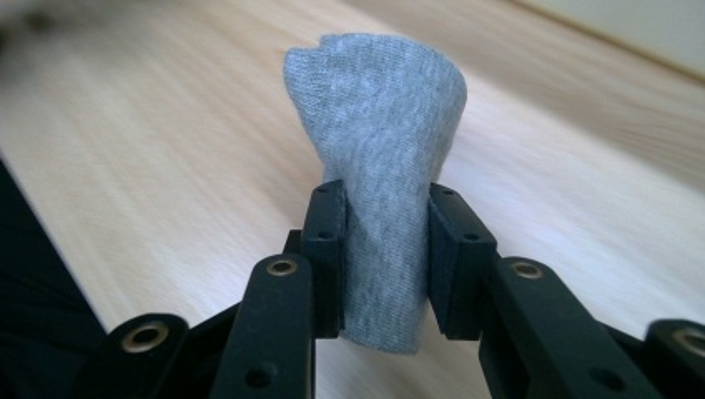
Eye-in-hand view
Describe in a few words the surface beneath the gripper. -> A light wood-grain surface
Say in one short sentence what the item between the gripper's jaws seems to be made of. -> It seems to be made of soft knitted fabric.
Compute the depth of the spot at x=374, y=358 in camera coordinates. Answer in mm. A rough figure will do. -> 122
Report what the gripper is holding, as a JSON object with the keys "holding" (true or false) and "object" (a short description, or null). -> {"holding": true, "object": "rolled or folded grey knit fabric, possibly a sock"}
